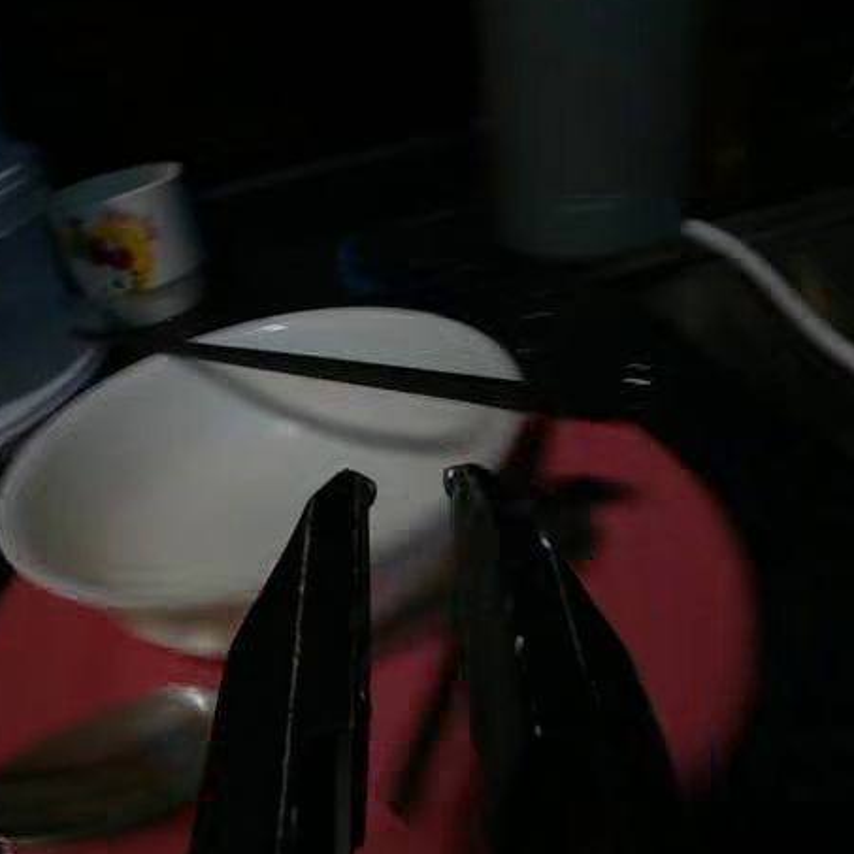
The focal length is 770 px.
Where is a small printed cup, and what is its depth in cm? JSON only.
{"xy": [125, 225], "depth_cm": 46.0}
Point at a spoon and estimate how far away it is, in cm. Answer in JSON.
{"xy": [104, 777], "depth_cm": 18.6}
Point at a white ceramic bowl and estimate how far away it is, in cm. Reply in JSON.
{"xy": [149, 508], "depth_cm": 28.0}
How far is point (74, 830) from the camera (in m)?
0.172
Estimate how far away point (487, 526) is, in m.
0.087
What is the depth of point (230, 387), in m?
0.307
